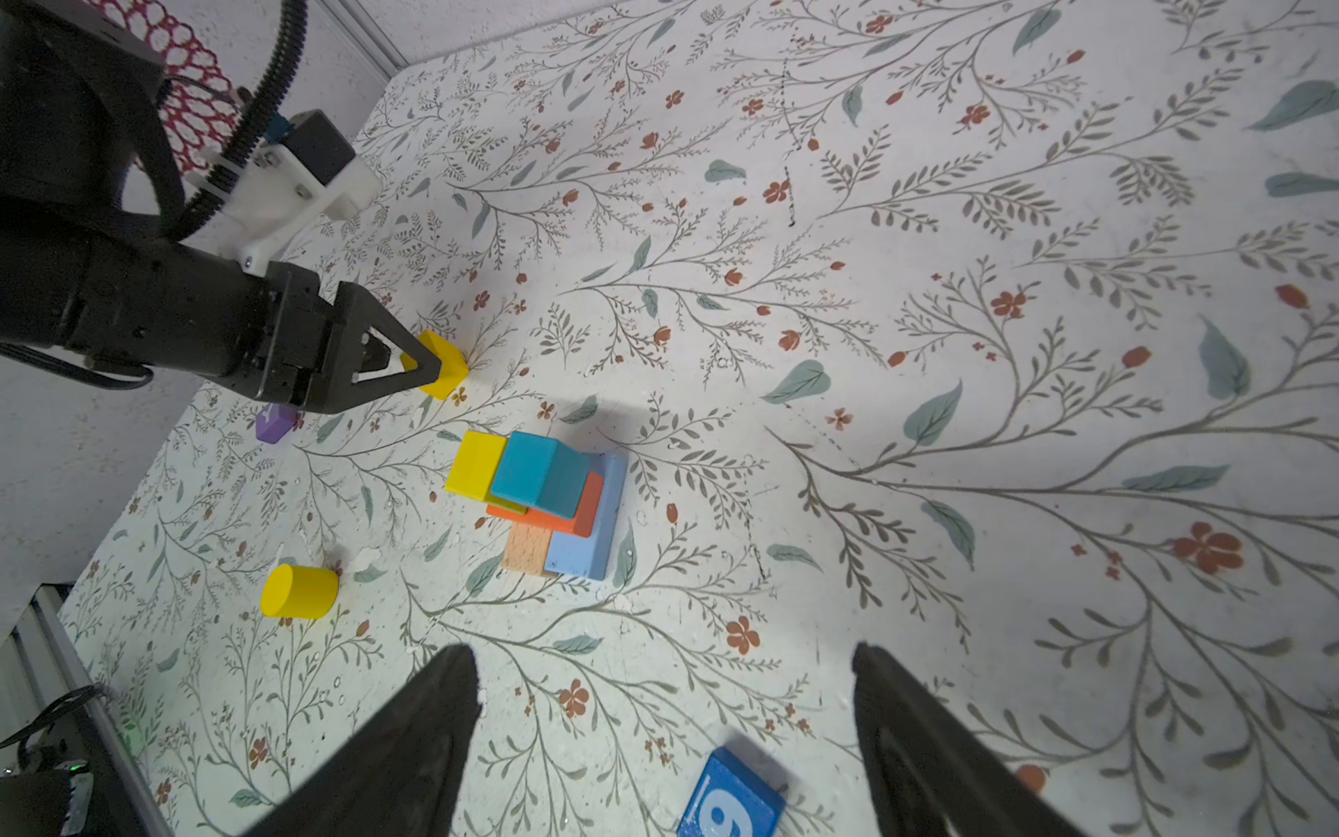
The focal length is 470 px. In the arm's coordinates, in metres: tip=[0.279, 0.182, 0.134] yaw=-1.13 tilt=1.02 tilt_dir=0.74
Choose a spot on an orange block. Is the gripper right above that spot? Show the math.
Orange block: pixel (579, 527)
Spot straight below the gripper: (786, 670)
Gap right in the picture ≈ -0.087 m
Gap up in the picture ≈ 0.059 m
Picture right, in the arm's axes = (cos(yaw), sin(yaw)) = (cos(-1.13), sin(-1.13)) = (0.427, -0.904)
Picture up, in the arm's axes = (-sin(yaw), cos(yaw)) = (0.904, 0.427)
Move = gap right · picture right + gap up · picture up = -0.087 · (0.427, -0.904) + 0.059 · (0.904, 0.427) = (0.016, 0.104) m
Target = tip + move = (0.279, 0.182) + (0.016, 0.104) = (0.295, 0.286) m
Distance to move = √(0.016² + 0.104²) = 0.105 m
Lined up (within 0.02 m)? 0.105 ≥ 0.02, so no
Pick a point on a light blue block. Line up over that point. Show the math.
Light blue block: pixel (541, 475)
Spot straight below the gripper: (786, 670)
Gap right in the picture ≈ -0.084 m
Gap up in the picture ≈ 0.072 m
Picture right, in the arm's axes = (cos(yaw), sin(yaw)) = (cos(-1.13), sin(-1.13)) = (0.427, -0.904)
Picture up, in the arm's axes = (-sin(yaw), cos(yaw)) = (0.904, 0.427)
Move = gap right · picture right + gap up · picture up = -0.084 · (0.427, -0.904) + 0.072 · (0.904, 0.427) = (0.029, 0.107) m
Target = tip + move = (0.279, 0.182) + (0.029, 0.107) = (0.308, 0.289) m
Distance to move = √(0.029² + 0.107²) = 0.111 m
Lined up before the move (within 0.02 m)? 0.111 ≥ 0.02, so no
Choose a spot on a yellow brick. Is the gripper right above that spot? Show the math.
Yellow brick: pixel (481, 446)
Spot straight below the gripper: (786, 670)
Gap right in the picture ≈ -0.122 m
Gap up in the picture ≈ 0.092 m
Picture right, in the arm's axes = (cos(yaw), sin(yaw)) = (cos(-1.13), sin(-1.13)) = (0.427, -0.904)
Picture up, in the arm's axes = (-sin(yaw), cos(yaw)) = (0.904, 0.427)
Move = gap right · picture right + gap up · picture up = -0.122 · (0.427, -0.904) + 0.092 · (0.904, 0.427) = (0.031, 0.150) m
Target = tip + move = (0.279, 0.182) + (0.031, 0.150) = (0.310, 0.332) m
Distance to move = √(0.031² + 0.150²) = 0.153 m
Lined up (within 0.02 m)? 0.153 ≥ 0.02, so no
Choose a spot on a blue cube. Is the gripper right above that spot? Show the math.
Blue cube: pixel (736, 806)
Spot straight below the gripper: (786, 670)
Gap right in the picture ≈ -0.021 m
Gap up in the picture ≈ -0.041 m
Picture right, in the arm's axes = (cos(yaw), sin(yaw)) = (cos(-1.13), sin(-1.13)) = (0.427, -0.904)
Picture up, in the arm's axes = (-sin(yaw), cos(yaw)) = (0.904, 0.427)
Move = gap right · picture right + gap up · picture up = -0.021 · (0.427, -0.904) + (-0.041) · (0.904, 0.427) = (-0.046, 0.001) m
Target = tip + move = (0.279, 0.182) + (-0.046, 0.001) = (0.233, 0.183) m
Distance to move = √((-0.046)² + 0.001²) = 0.046 m
Lined up (within 0.02 m)? 0.046 ≥ 0.02, so no
